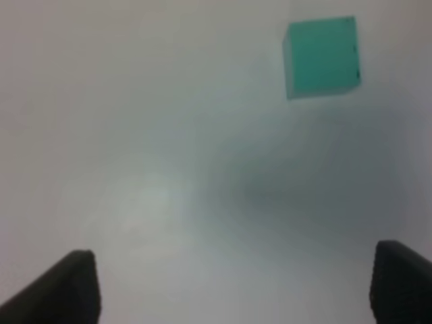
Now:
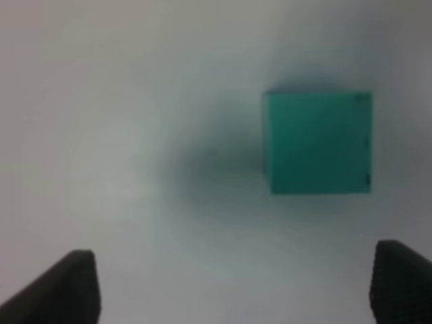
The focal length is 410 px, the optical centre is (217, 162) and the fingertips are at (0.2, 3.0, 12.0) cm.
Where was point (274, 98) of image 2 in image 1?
[292, 26]
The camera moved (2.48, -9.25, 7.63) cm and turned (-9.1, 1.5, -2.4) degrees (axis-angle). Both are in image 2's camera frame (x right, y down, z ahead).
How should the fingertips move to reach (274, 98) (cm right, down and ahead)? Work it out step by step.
Match in image 1: (292, 26)
Lens distortion: small
With the camera's turn undone = (292, 26) rotated by (9.1, -1.5, 2.4) degrees = (293, -47)
Parallax in y = -47 - 98 = -145 px
Pixels from centre = -47 - 162 = -209 px
Depth = (focal length * move down - pixels from centre * move ahead) / parallax = (410 * (-9.25) - (-209) * 7.63) / (-145) = (-3792.5 - (-1594.67)) / (-145) = -2197.83 / (-145) = 15.2 cm
Right of the camera = (x - centre x) * depth / focal length = (274 - 217) * 15.2 / 410 = 2.1 cm
Down from the camera = (y - centre y) * depth / focal length = (98 - 162) * 15.2 / 410 = -2.4 cm
From the fingertips = (right, down, depth) - fingertips = (2.1, -2.4, 15.2) - (0.2, 3.0, 12.0) = (1.9, -5.4, 3.2) cm
Is that point where the fingertips would close? no
